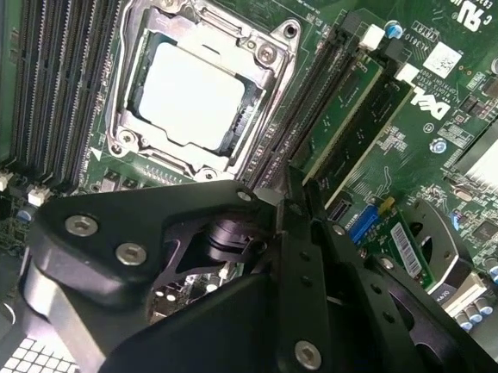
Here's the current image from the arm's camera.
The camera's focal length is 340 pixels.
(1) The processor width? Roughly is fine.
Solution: 2 in
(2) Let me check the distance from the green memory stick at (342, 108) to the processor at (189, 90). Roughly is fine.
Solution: 3 in
